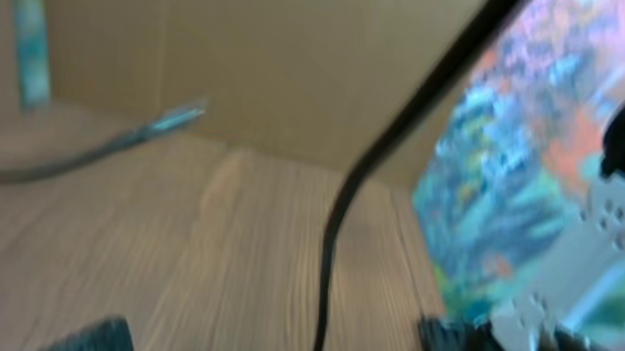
Estimate how far from the lens point [144, 179] is. Reply in plain English.
Answer: The z-distance from the camera to point [144, 179] is 29.3 inches.
depth of point [503, 318]
Reply in plain English.
Answer: The z-distance from the camera to point [503, 318] is 14.3 inches.
nearer the camera? point [336, 317] or point [316, 60]
Reply in plain English.
Answer: Depth-wise, of point [336, 317] and point [316, 60], the nearer is point [336, 317].
Roughly how far is point [133, 314] from point [176, 86] in the actual scene? Reply in plain English.
Answer: The 3D distance between point [133, 314] and point [176, 86] comes to 19.5 inches.
Compare the depth of point [176, 86] and point [133, 314]. Which is farther? Reply in plain English.
Answer: As for point [176, 86] and point [133, 314], the farther away is point [176, 86].
Estimate depth: point [50, 245]. Reply in plain English.
Answer: In this image, the depth of point [50, 245] is roughly 22.5 inches.
How far apart are point [144, 179] and point [503, 318] in real space, point to point? Reply in plain English.
Answer: Point [144, 179] and point [503, 318] sit about 24.3 inches from each other.
How far is it from point [336, 317] over to point [316, 60]? Reply in plain English.
Answer: In the real scene, point [336, 317] and point [316, 60] are separated by 19.1 inches, point to point.
